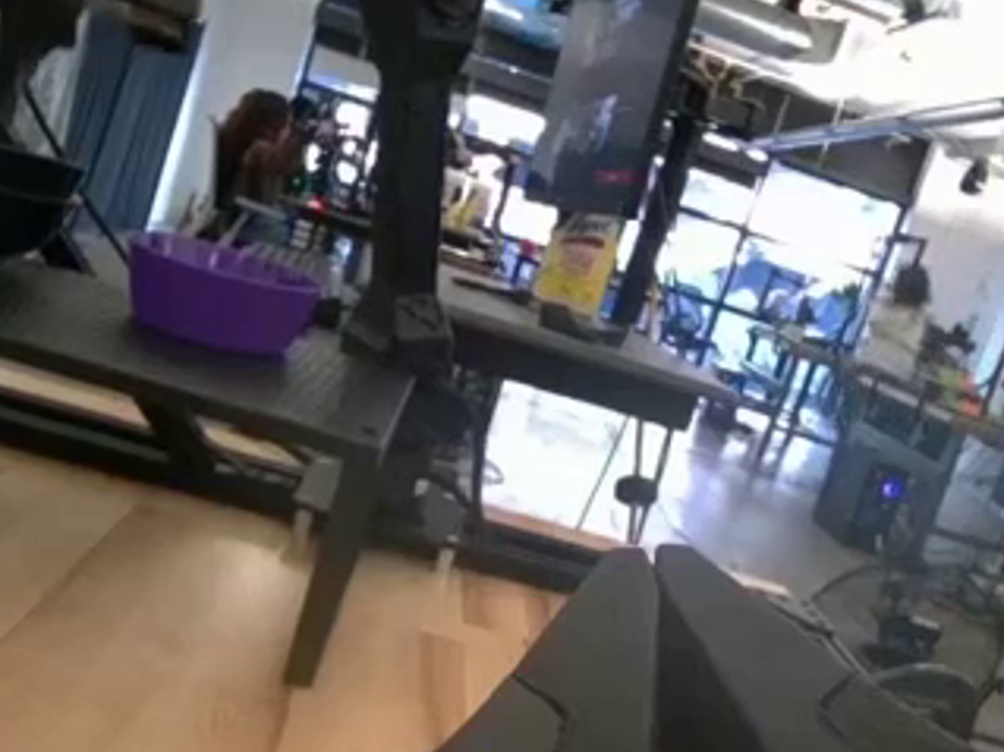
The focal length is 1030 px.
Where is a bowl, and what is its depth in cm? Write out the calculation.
Position in the image: (221, 297)
Edges: (129, 270), (307, 321)
Size in pixels = √((307 - 129)² + (321 - 270)²) = 185 px
True size ≈ 10.2 cm
Depth = focal length · true size / size in pixels = 1030 · 10.2 / 185 = 56.8 cm
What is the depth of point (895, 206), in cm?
440.2
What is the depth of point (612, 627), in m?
0.083
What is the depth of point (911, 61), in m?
4.421
